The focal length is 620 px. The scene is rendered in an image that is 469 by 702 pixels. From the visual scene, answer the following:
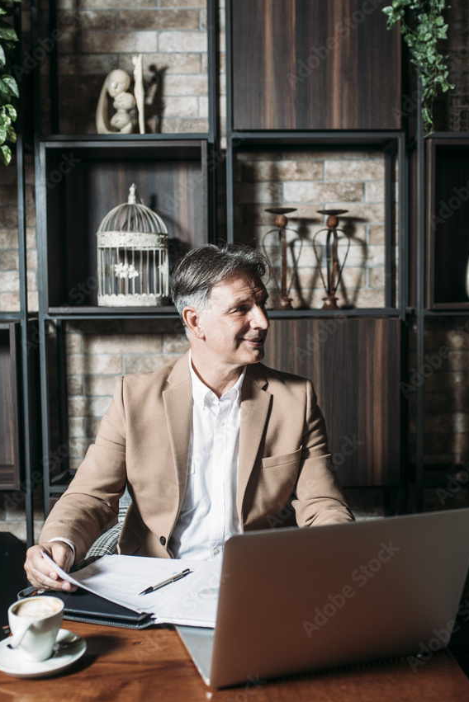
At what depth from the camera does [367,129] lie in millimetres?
2349

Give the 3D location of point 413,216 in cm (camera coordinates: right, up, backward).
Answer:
(72, 54, -247)

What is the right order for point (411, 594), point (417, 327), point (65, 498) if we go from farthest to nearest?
point (417, 327), point (65, 498), point (411, 594)

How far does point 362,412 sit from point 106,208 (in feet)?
4.43

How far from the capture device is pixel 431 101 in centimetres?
224

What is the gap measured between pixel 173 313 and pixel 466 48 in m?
1.68

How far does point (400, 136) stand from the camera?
2.35 meters

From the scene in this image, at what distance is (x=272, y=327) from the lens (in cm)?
233

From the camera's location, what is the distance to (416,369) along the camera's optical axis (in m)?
2.71

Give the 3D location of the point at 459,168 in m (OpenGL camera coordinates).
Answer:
(0.96, 0.77, -2.61)

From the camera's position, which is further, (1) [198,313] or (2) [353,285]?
(2) [353,285]

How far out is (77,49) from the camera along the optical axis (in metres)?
2.59

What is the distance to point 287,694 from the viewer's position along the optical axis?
2.78 feet

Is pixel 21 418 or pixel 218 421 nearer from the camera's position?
pixel 218 421

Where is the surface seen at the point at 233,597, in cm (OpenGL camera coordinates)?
(0, -31, -77)

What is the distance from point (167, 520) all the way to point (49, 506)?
3.39 feet

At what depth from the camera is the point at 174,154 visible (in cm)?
249

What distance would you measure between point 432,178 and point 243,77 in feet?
2.62

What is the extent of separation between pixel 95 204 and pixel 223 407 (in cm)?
134

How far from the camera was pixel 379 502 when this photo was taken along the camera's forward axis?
2724mm

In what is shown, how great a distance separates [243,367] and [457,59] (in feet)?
5.95

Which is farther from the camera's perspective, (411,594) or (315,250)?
(315,250)

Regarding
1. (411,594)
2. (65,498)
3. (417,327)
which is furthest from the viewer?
(417,327)
